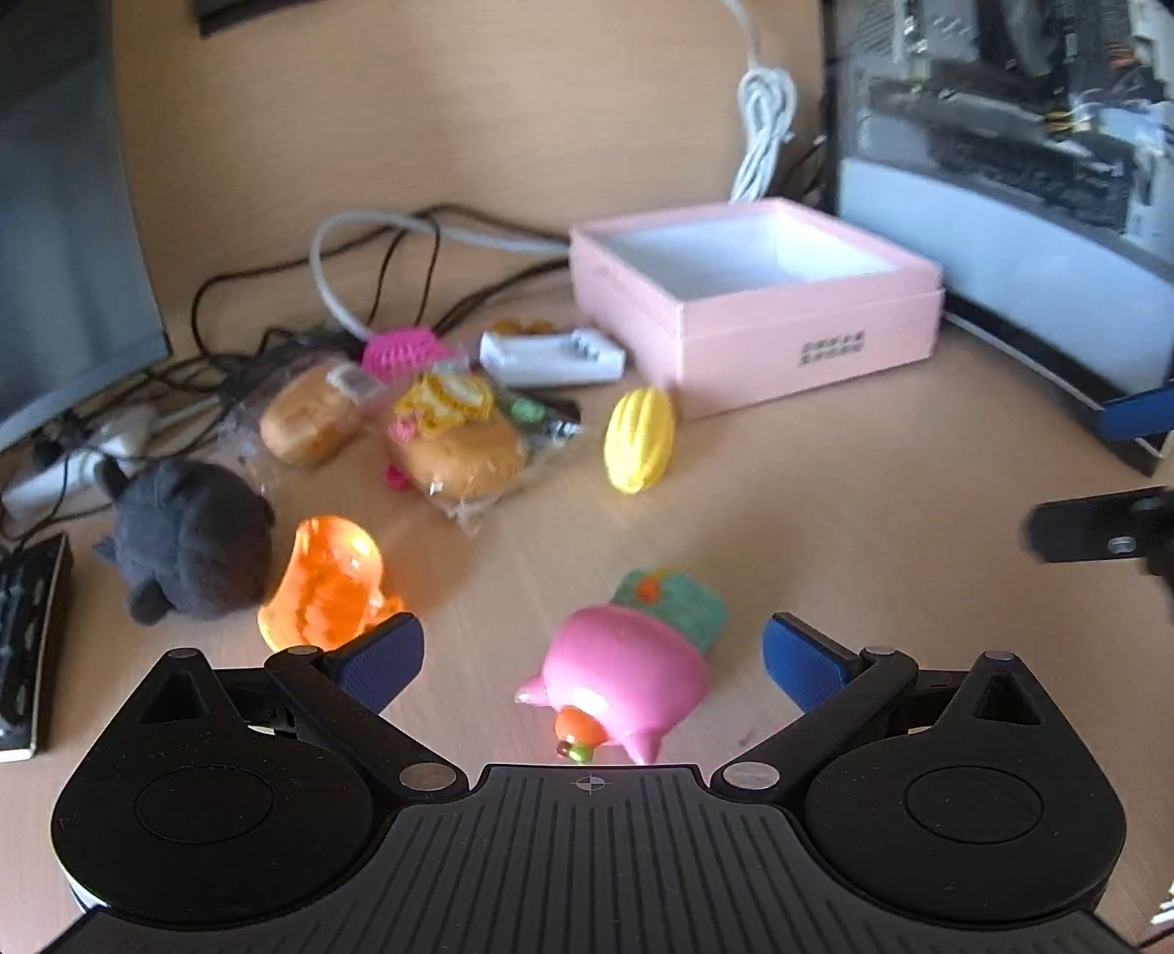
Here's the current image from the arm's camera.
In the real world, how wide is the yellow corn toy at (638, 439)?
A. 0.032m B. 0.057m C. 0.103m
A. 0.032m
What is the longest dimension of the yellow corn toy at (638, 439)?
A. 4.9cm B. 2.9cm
A. 4.9cm
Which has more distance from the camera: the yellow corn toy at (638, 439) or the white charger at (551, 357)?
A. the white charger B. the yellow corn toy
A. the white charger
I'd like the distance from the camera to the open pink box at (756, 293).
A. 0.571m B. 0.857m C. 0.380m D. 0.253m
D. 0.253m
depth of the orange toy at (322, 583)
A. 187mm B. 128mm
A. 187mm
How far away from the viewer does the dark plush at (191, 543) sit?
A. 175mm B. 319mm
A. 175mm
